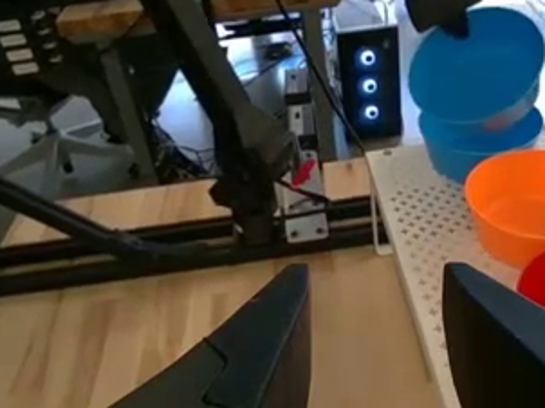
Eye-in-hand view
In image coordinates, is the white perforated rack at (428, 217) located right or left of the orange bowl at (540, 195)?
Answer:
left
Is the blue bowl at (475, 73) wider than what fits between fingers that open to 20 centimeters? Return a boolean.
Answer:
false
Direction in the image for moving the white perforated rack at (428, 217) to the blue bowl at (475, 73)? Answer up or down.
Answer:
up
Horizontally speaking, does the blue bowl at (475, 73) need to move left or right to be in the middle of the image?
Answer:
left
Answer up or down. In the frame, which way is the blue bowl at (475, 73) from the orange bowl at (540, 195)?
Answer:
up
